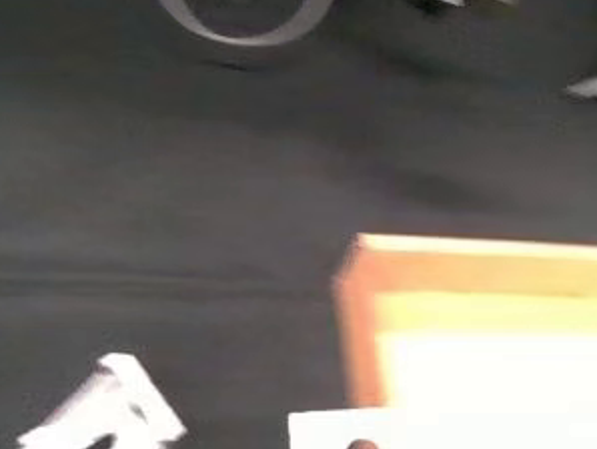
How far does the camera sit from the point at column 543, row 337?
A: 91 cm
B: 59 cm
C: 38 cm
C
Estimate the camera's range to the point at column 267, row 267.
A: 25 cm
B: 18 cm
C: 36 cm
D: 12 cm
C
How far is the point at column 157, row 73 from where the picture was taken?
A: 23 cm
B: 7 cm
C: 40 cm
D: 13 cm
C
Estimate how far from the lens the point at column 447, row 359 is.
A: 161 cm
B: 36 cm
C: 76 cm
B
